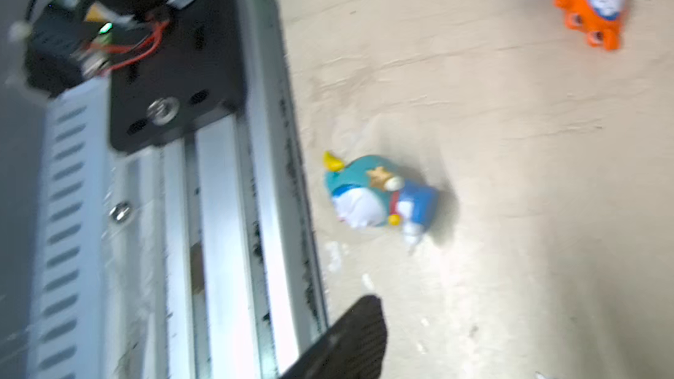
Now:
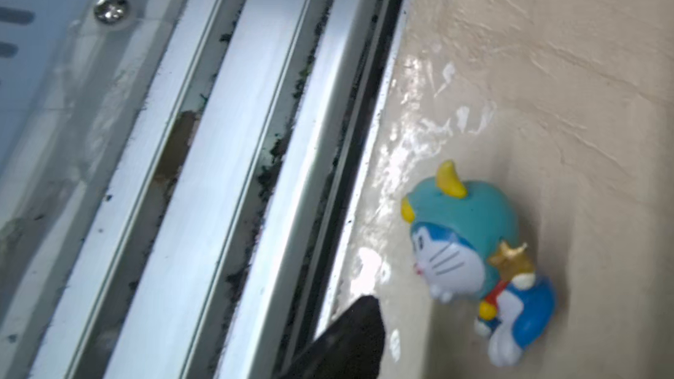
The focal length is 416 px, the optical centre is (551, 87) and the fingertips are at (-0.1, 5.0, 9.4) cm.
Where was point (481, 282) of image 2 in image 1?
[377, 203]
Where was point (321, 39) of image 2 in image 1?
[253, 153]
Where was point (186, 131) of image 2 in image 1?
[199, 256]
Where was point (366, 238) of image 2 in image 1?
[326, 237]
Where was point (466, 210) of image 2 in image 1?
[350, 171]
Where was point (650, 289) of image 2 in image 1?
[500, 156]
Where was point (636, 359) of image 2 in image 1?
[510, 198]
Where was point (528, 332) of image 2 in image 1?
[421, 215]
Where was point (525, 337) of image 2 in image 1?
[422, 219]
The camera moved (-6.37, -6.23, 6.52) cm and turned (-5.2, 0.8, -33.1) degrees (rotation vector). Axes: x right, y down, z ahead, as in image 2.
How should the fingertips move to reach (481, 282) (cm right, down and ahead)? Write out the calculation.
In image 1: (377, 203)
Lens distortion: small
Corrected for the turn = (377, 203) rotated by (5.2, -0.8, 33.1) degrees = (348, 52)
Disparity in y = 52 − 282 = -230 px
Pixels from centre = 52 − 87 = -35 px
Depth = (focal length × move down − pixels from centre × move ahead) / disparity = (416 × (-6.23) − (-35) × 6.52) / (-230) = (-2591.68 − (-228.2)) / (-230) = -2363.48 / (-230) = 10.3 cm
Right of the camera ≈ -1.7 cm
Down from the camera ≈ 4.5 cm
From the fingertips = (right, down, depth) − fingertips = (-1.7, 4.5, 10.3) − (-0.1, 5.0, 9.4) = (-1.6, -0.5, 0.9) cm
Between the fingers? maybe
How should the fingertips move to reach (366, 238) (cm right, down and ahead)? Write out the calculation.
In image 1: (326, 237)
Lens distortion: small
Corrected for the turn = (326, 237) rotated by (5.2, -0.8, 33.1) degrees = (287, 52)
Disparity in y = 52 − 238 = -186 px
Pixels from centre = 52 − 87 = -35 px
Depth = (focal length × move down − pixels from centre × move ahead) / disparity = (416 × (-6.23) − (-35) × 6.52) / (-186) = (-2591.68 − (-228.2)) / (-186) = -2363.48 / (-186) = 12.7 cm
Right of the camera ≈ -5.7 cm
Down from the camera ≈ 4.3 cm
From the fingertips = (right, down, depth) − fingertips = (-5.7, 4.3, 12.7) − (-0.1, 5.0, 9.4) = (-5.6, -0.7, 3.3) cm
Between the fingers? no
